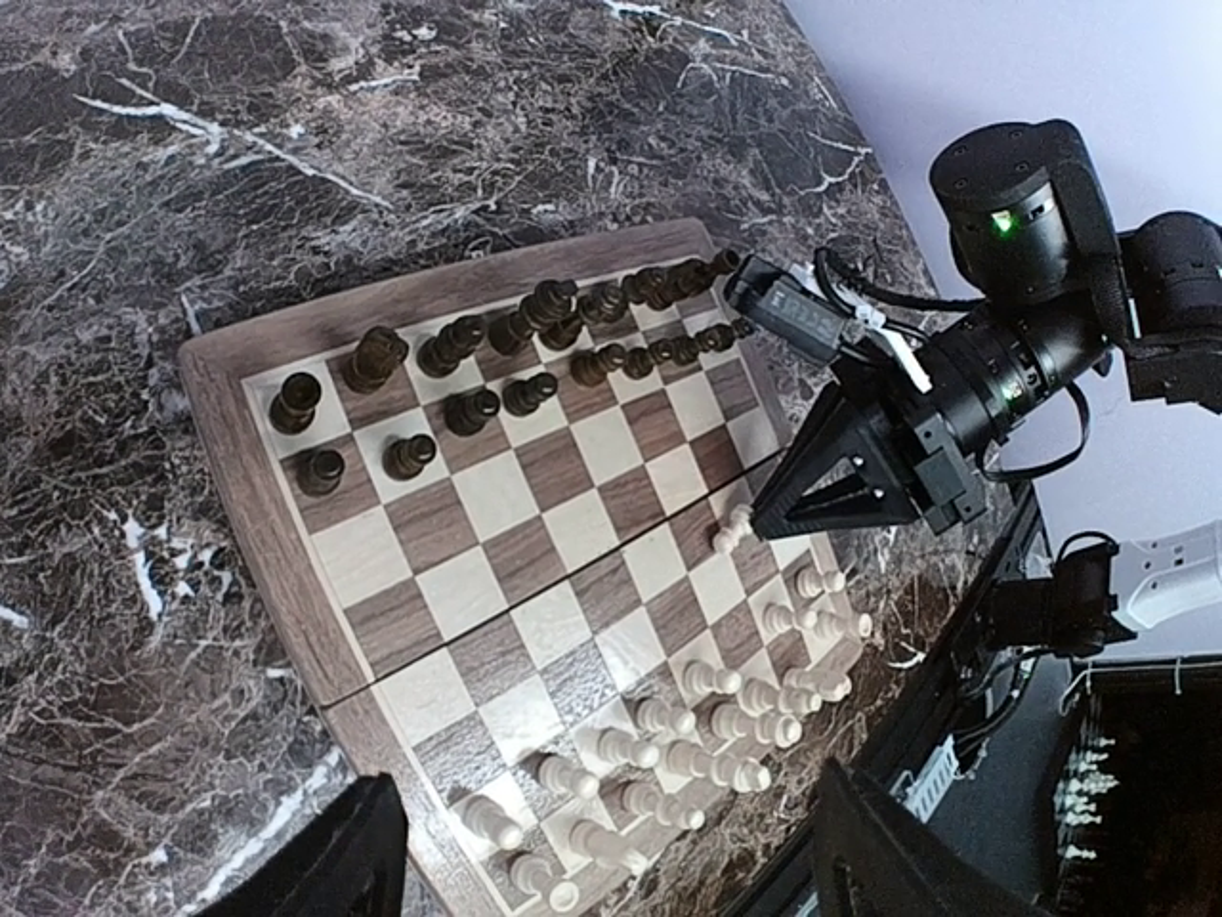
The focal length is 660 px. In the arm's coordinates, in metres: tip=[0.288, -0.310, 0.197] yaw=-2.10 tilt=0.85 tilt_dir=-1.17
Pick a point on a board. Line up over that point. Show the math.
Board: pixel (478, 612)
Spot straight below the gripper: (364, 694)
Offset right in the picture ≈ 0.046 m
Offset up in the picture ≈ 0.032 m
Picture right, in the arm's axes = (cos(yaw), sin(yaw)) = (cos(-2.10), sin(-2.10)) = (-0.505, -0.863)
Picture up, in the arm's axes = (-sin(yaw), cos(yaw)) = (0.863, -0.505)
Move = offset right × picture right + offset up × picture up = 0.046 × (-0.505, -0.863) + 0.032 × (0.863, -0.505) = (0.004, -0.056) m
New position = tip + move = (0.288, -0.310) + (0.004, -0.056) = (0.292, -0.366) m
Length of the move = √(0.004² + (-0.056)²) = 0.056 m
Already lined up (within 0.02 m)? 0.056 ≥ 0.02, so no
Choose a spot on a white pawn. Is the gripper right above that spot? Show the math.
White pawn: pixel (562, 774)
Spot straight below the gripper: (364, 694)
Offset right in the picture ≈ 0.078 m
Offset up in the picture ≈ -0.036 m
Picture right, in the arm's axes = (cos(yaw), sin(yaw)) = (cos(-2.10), sin(-2.10)) = (-0.505, -0.863)
Picture up, in the arm's axes = (-sin(yaw), cos(yaw)) = (0.863, -0.505)
Move = offset right × picture right + offset up × picture up = 0.078 × (-0.505, -0.863) + (-0.036) × (0.863, -0.505) = (-0.070, -0.049) m
New position = tip + move = (0.288, -0.310) + (-0.070, -0.049) = (0.218, -0.359) m
Length of the move = √((-0.070)² + (-0.049)²) = 0.085 m
Lined up (within 0.02 m)? 0.085 ≥ 0.02, so no
